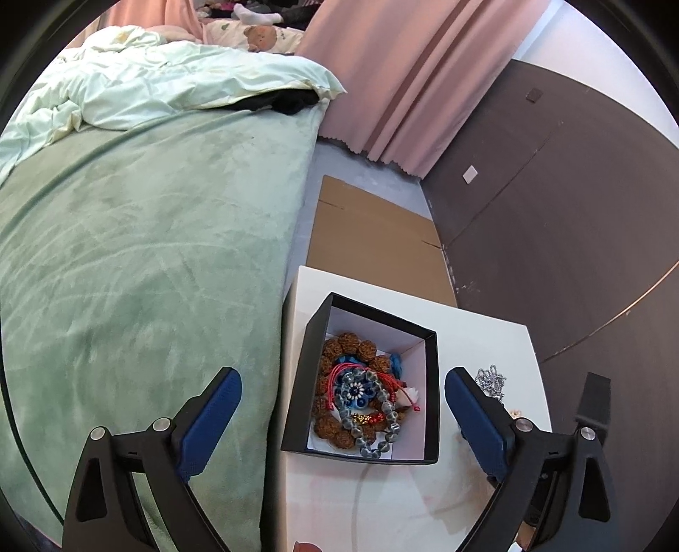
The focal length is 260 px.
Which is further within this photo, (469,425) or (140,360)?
(140,360)

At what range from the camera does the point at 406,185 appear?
5.044 feet

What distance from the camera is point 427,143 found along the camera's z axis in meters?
1.322

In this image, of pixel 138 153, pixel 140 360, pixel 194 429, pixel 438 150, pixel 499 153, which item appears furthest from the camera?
pixel 438 150

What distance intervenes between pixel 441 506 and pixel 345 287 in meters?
0.259

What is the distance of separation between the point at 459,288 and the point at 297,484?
3.633 feet

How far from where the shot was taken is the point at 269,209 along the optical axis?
303 millimetres

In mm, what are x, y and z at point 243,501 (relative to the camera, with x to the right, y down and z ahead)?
(-71, 150, 136)

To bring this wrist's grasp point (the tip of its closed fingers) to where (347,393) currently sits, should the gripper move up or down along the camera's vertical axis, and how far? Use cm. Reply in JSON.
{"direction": "down", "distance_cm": 4.3}

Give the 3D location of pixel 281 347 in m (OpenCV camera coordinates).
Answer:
(-0.058, 0.050, 0.243)

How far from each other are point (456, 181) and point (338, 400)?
1445mm

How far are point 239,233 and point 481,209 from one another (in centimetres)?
114.5

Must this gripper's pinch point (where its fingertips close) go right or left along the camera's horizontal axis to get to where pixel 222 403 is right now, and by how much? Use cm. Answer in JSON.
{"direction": "left", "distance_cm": 4.7}

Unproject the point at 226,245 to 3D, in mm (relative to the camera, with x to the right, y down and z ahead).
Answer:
(-117, -51, 245)

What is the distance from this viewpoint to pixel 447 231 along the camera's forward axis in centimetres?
127.5

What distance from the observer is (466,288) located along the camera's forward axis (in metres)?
1.056

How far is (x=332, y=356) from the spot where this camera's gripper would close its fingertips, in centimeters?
8.2

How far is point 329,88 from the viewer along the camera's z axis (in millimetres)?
558

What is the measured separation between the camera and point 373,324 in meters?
0.216

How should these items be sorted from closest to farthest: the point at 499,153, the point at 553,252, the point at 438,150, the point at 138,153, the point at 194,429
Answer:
the point at 194,429 → the point at 138,153 → the point at 553,252 → the point at 499,153 → the point at 438,150

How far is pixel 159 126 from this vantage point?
306 millimetres

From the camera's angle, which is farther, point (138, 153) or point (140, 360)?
point (138, 153)

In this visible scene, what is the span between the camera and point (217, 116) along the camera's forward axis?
378mm

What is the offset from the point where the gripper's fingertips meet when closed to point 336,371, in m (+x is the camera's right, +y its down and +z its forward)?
(-0.004, 0.026, 0.071)

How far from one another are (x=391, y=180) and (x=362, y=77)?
2.193 feet

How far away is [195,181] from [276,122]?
0.290m
